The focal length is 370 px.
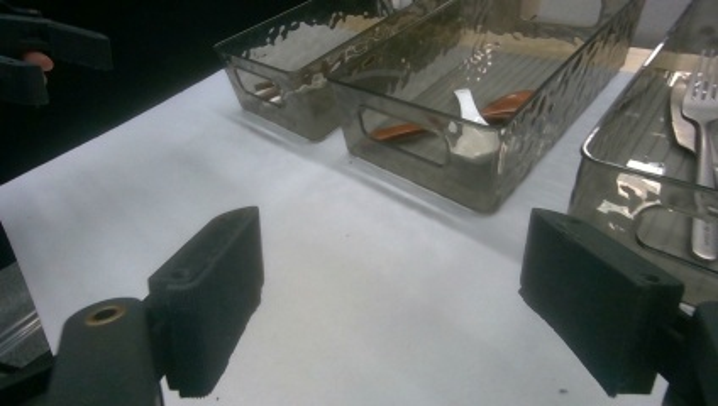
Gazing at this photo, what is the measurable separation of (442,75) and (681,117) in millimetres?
214

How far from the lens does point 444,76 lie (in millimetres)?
409

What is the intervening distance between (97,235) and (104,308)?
13.07 inches

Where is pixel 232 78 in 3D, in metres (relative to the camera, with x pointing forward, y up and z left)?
(0.413, 0.140, 0.141)

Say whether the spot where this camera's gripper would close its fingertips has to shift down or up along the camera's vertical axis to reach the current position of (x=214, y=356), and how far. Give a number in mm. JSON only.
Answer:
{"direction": "down", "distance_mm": 22}

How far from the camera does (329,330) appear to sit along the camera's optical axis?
0.737ft

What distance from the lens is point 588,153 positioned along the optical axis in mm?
181

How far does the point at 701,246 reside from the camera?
0.709 feet

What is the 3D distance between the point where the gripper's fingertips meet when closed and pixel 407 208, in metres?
0.17

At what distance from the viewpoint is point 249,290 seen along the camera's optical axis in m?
0.08

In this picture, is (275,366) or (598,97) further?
(598,97)

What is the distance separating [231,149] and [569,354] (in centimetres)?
34.5

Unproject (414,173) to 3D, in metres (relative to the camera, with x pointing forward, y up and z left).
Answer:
(0.289, 0.023, -0.044)

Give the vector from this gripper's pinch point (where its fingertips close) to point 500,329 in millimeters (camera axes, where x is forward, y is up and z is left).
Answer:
(94, -64, -71)

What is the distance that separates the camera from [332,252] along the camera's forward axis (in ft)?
0.88

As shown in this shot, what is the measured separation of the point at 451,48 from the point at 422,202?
21.1 cm

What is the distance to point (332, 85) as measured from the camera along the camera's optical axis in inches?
11.49

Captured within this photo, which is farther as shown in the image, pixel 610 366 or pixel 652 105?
pixel 652 105

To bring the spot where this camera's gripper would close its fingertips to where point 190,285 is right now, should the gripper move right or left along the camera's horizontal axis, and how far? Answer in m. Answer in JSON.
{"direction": "left", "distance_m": 0.037}

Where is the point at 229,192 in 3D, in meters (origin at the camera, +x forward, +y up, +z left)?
(0.341, 0.010, 0.119)

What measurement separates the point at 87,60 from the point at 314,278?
241 millimetres

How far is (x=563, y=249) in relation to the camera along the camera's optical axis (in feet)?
0.26

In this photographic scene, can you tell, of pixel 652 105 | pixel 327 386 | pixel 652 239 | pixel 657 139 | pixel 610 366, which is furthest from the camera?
pixel 652 105

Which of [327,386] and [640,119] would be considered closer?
[327,386]

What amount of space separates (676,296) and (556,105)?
0.768ft

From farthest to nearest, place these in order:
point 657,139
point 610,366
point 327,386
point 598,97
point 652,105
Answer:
point 598,97, point 652,105, point 657,139, point 327,386, point 610,366

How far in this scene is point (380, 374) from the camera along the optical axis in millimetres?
200
